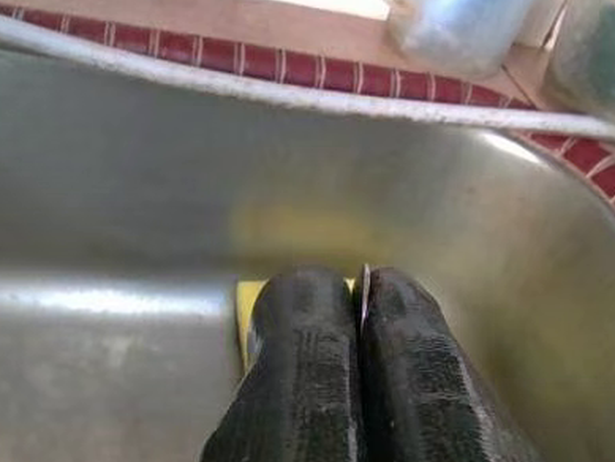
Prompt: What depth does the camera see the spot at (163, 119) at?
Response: 11.5 in

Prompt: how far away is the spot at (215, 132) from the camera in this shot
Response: 11.8 in

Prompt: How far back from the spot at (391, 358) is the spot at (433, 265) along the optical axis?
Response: 11.6 in

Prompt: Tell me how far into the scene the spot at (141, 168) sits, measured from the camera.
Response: 12.1 in

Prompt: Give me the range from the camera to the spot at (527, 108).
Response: 12.8 in

